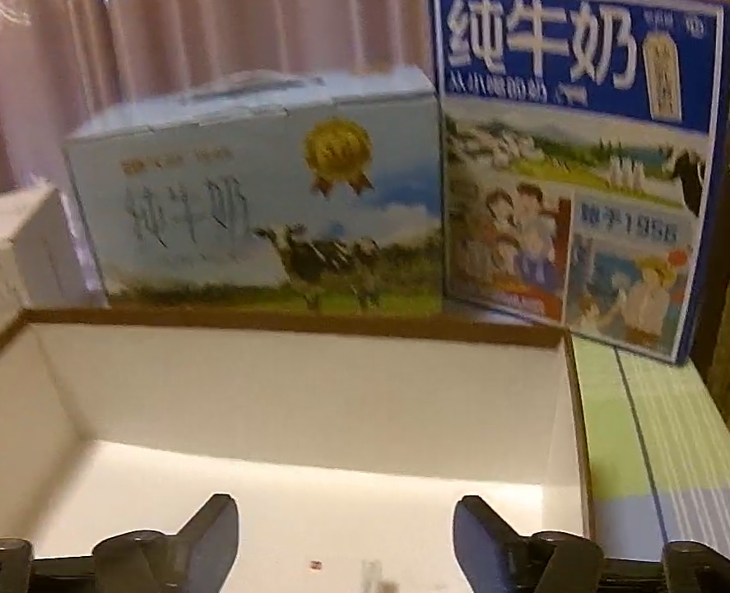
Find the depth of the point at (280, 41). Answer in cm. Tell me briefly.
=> Looks like 130.0cm.
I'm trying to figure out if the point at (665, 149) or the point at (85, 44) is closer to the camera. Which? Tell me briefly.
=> The point at (665, 149), by the look of it.
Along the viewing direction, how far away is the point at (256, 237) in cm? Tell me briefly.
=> Roughly 45.4cm from the viewpoint.
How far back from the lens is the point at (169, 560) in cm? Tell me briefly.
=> About 8.7cm.
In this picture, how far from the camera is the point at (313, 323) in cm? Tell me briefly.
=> The point at (313, 323) sits about 32.8cm away.
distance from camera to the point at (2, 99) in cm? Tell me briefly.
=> It's 132.2cm away.
